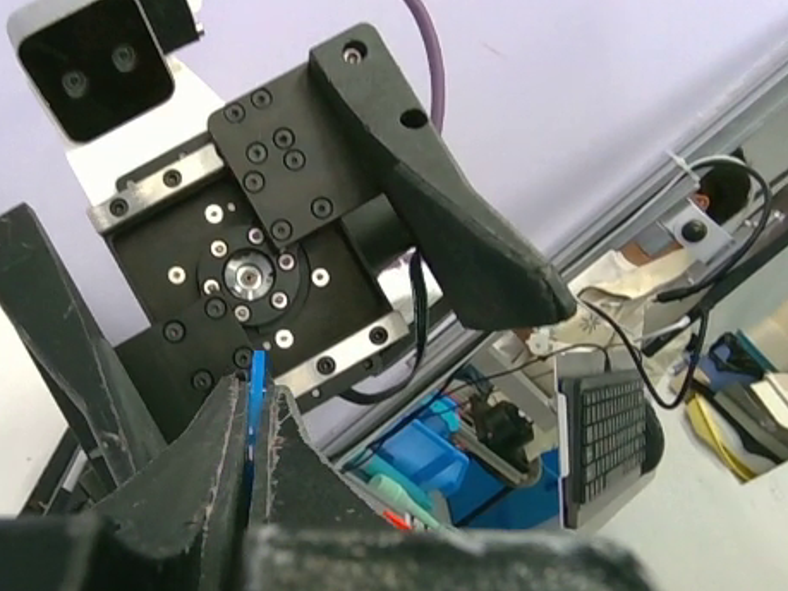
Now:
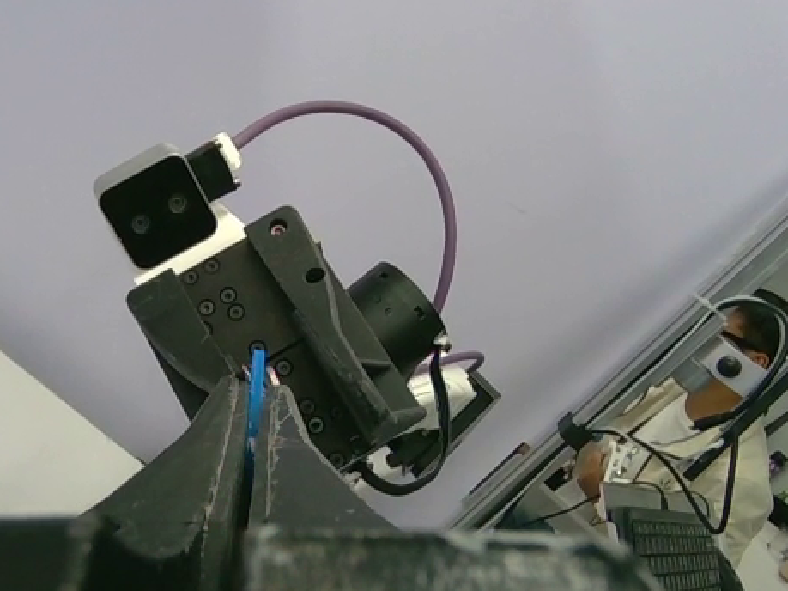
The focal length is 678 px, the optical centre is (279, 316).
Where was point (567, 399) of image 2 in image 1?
hidden
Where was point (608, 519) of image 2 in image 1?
[559, 391]
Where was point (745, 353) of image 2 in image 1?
[712, 216]
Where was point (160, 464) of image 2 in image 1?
on the gripper
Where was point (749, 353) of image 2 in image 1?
[715, 216]
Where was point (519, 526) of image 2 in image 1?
[462, 385]
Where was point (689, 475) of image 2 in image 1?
[648, 351]
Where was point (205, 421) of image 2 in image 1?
on the gripper
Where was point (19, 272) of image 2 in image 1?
out of view
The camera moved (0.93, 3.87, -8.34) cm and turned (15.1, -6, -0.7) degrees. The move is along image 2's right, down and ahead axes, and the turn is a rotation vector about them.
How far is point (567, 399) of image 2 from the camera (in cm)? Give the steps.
Match in image 1: hidden, so can't triangulate
Depth: about 80.2 cm
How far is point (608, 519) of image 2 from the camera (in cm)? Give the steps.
Match in image 1: (559, 391)
Lens distortion: small
With the camera's turn undone = (559, 391) rotated by (-15.1, 6, 0.7) degrees = (668, 596)
Parallax in y = 596 - 519 = 77 px
Pixels from centre = 596 - 316 = 280 px
Depth = (focal length * move down - pixels from centre * move ahead) / parallax = (678 * 3.87 - 280 * (-8.34)) / 77 = (2623.86 - (-2335.2)) / 77 = 4959.06 / 77 = 64.4 cm
